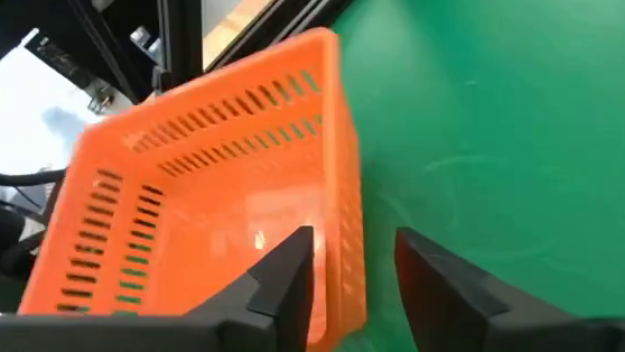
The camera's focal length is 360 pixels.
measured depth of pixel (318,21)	27.5 cm.
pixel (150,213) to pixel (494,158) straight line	18.8 cm.
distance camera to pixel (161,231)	21.6 cm.
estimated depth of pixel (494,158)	15.0 cm.
